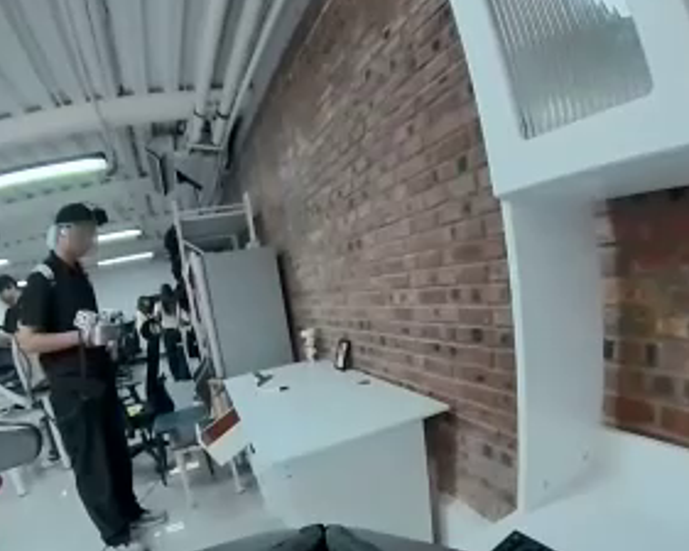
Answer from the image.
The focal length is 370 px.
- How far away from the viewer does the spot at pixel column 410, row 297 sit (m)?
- 1.297 meters.
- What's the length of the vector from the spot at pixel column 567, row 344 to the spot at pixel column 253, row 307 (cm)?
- 212.1 centimeters.
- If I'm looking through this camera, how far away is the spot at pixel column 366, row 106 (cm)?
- 137.6 centimeters.
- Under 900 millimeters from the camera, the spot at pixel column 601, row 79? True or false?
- True.
